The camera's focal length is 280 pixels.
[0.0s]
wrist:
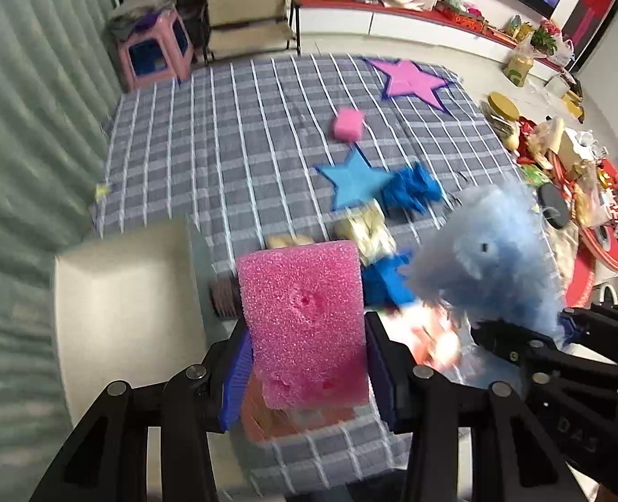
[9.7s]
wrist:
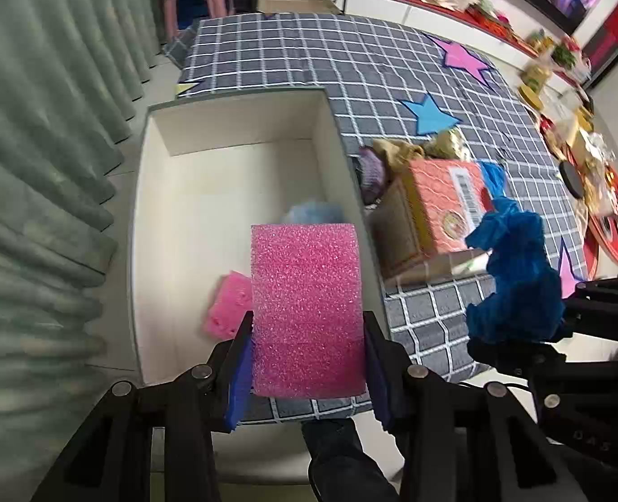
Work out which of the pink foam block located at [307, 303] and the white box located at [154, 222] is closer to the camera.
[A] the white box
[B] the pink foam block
[B]
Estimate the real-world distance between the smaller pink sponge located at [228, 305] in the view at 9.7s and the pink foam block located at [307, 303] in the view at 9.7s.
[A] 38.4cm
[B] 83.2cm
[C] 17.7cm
[C]
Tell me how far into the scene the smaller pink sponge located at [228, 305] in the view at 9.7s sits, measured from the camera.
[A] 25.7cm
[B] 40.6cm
[A]
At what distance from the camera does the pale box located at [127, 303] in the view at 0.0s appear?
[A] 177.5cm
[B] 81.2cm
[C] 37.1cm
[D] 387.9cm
[C]
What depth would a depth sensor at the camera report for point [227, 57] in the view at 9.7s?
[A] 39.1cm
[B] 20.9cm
[A]
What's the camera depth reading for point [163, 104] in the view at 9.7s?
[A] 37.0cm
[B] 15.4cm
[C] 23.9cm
[C]
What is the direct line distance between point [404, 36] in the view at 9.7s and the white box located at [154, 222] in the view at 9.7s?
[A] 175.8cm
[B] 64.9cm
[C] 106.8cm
[B]
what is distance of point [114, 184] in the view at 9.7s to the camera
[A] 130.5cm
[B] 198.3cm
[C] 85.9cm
[C]
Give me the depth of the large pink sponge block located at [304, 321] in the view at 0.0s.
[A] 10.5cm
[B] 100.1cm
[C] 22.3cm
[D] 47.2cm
[A]
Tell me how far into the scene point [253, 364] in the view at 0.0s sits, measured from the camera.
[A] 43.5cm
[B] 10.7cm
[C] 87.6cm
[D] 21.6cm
[B]
